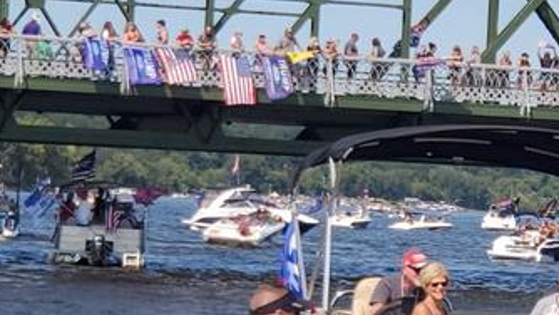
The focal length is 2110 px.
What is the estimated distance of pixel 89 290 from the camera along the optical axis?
40.8 m

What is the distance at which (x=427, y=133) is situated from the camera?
16.7 metres

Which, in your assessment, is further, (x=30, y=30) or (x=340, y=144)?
(x=30, y=30)

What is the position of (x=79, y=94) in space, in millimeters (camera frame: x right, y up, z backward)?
(-4218, 1324, -44633)

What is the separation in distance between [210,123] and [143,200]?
15.1m

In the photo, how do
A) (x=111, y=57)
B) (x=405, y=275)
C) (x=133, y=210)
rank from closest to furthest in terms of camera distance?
(x=405, y=275) → (x=111, y=57) → (x=133, y=210)

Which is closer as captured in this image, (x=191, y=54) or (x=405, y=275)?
(x=405, y=275)

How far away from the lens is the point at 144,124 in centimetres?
4894

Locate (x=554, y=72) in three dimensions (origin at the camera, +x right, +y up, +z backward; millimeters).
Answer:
(6221, 1911, -47404)

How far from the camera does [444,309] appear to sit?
15040mm

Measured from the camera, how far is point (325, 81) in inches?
1798

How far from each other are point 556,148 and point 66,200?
114 ft

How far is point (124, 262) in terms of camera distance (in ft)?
165

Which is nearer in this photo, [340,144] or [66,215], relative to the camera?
[340,144]

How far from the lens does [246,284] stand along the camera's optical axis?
48.0 m

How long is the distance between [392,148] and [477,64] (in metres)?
29.5

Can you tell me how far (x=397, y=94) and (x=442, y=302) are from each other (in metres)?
31.4

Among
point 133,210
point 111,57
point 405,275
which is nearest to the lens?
point 405,275

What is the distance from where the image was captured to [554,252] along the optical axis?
60.5ft

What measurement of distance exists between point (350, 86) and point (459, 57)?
461cm

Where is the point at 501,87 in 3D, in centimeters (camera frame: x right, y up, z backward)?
(500, 157, -4735)

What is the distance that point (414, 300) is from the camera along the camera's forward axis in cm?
1601

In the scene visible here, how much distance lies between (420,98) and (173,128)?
20.1 feet
